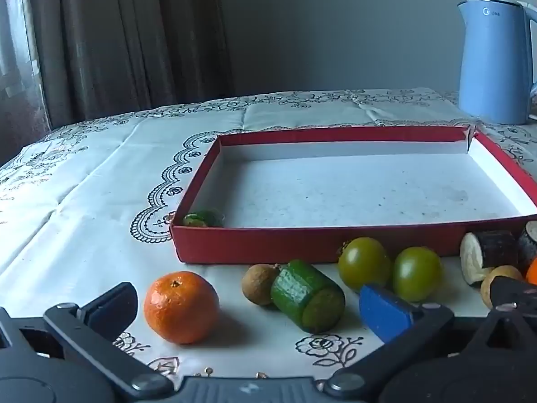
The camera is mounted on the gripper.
> Give me the depth of the longan at pixel (258, 284).
19.7 cm.
> Which lies at a shorter distance from the camera: the light blue electric kettle at pixel (501, 61) or the cucumber chunk at pixel (307, 295)?
The cucumber chunk.
> Which is the more faraway one, the shallow red tray at pixel (303, 242) or the tangerine at pixel (181, 306)?
The shallow red tray.
> Teleop here, how wide is the longan at pixel (258, 284) so I can set the jaws?
1.9 cm.
> Find the real distance, not the image one, between the light blue electric kettle at pixel (501, 61) and the shallow red tray at pixel (303, 242).
52.3 cm.
